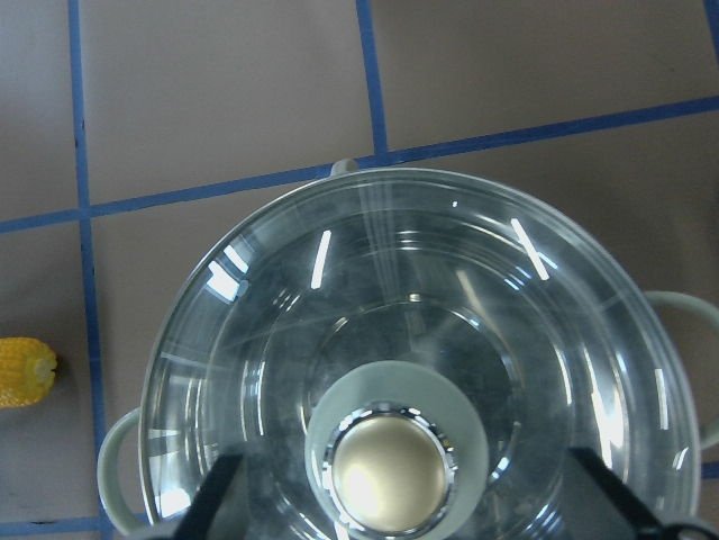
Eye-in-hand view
how far in front of the tool tip is the corn, along the approach
Report lengths in millimetres. Leave out the unit.
=> 215
Is the corn left or right of the gripper, and by how much in millimetres? Leave out the unit. Positive means left.
=> 255
